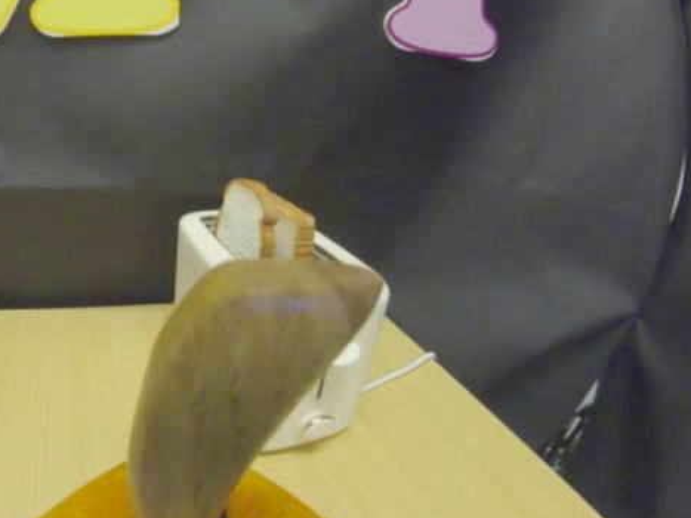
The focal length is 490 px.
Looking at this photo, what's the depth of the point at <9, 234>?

43.4 centimetres

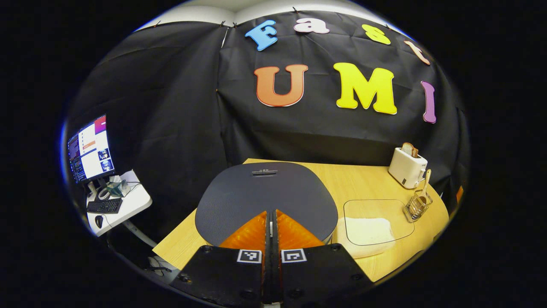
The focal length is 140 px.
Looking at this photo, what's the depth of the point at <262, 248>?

7.4 centimetres

